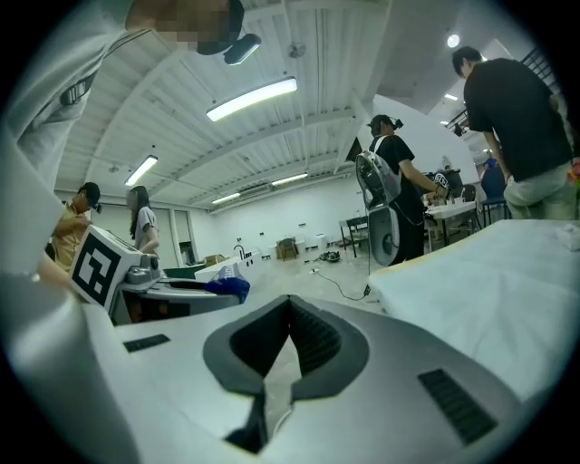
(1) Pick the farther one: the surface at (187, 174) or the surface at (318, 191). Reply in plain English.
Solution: The surface at (318, 191) sits farther back.
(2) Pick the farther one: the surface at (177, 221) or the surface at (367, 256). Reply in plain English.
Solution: The surface at (177, 221) sits farther back.
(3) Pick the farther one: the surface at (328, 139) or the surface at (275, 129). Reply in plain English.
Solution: The surface at (328, 139) sits farther back.
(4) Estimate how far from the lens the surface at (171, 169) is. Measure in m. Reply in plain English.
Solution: Somewhere near 2.38 m.
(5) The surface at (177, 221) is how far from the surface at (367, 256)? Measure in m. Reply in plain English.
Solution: roughly 5.86 m
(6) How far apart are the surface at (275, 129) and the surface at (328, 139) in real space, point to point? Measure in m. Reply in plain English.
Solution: It comes to 1.44 m.
